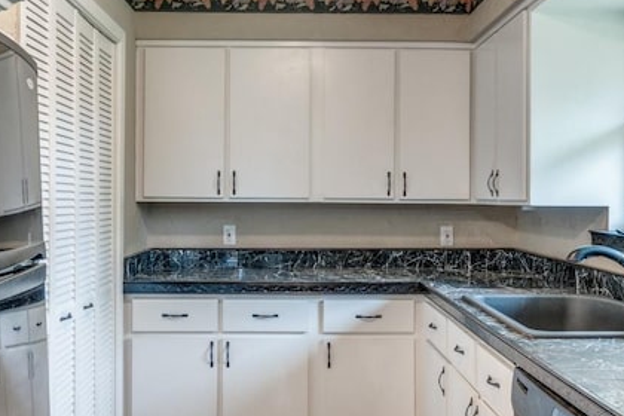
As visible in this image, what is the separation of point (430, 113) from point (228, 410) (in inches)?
72.3

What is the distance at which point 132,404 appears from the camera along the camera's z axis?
2557 millimetres

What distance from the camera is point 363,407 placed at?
2.58 meters

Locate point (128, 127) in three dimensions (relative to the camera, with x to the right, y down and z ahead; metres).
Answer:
(-0.94, -0.42, 2.71)

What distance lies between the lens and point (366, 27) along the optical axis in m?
2.93

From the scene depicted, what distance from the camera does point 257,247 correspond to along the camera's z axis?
3.09 metres

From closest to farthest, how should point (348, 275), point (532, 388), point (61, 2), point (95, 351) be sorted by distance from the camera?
point (532, 388) → point (61, 2) → point (95, 351) → point (348, 275)

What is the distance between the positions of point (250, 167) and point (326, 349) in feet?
3.35

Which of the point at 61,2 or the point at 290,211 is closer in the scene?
the point at 61,2

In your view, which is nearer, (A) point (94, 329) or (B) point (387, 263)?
(A) point (94, 329)

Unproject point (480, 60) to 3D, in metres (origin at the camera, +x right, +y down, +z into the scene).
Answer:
(0.88, -0.77, 2.76)

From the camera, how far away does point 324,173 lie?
285cm

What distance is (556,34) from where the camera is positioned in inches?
86.3

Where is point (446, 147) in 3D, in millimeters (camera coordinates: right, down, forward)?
(728, -327, 2862)

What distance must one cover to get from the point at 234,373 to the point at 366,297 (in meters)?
0.73

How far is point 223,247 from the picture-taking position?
309 cm

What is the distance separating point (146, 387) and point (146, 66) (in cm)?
164

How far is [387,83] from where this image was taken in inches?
112

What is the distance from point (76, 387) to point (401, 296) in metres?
1.46

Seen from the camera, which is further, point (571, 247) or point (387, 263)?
point (387, 263)

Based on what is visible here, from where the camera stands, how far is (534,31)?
221 cm

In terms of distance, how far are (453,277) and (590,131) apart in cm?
97

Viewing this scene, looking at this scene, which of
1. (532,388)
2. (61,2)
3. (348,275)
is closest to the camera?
(532,388)
